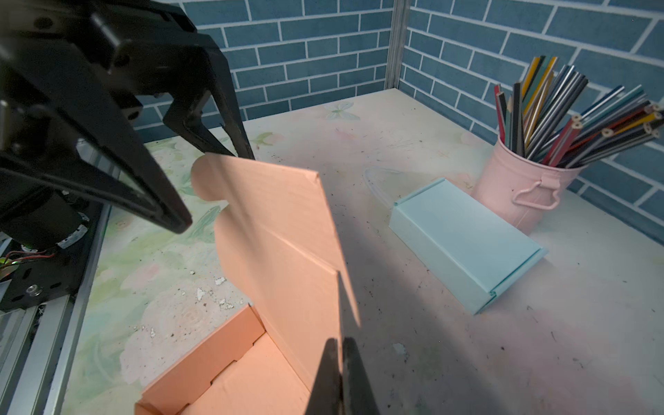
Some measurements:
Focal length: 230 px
Depth-wise, the point at column 182, row 339 exceeds the point at column 509, row 398 by 4 cm.
The point at column 455, row 360 sits 24 cm from the camera.
Straight-line distance, the point at column 419, row 76 to the point at column 182, row 339: 78 cm.
The scene depth at the point at column 616, row 64 is 34 cm.
Of the pair the point at column 419, row 76 and the point at column 563, row 214, the one farther out is the point at column 419, row 76.
The scene depth at the point at column 307, row 58 is 63 cm.
The direct distance between the point at column 509, row 398 and the point at column 307, row 58 works out to 73 cm.
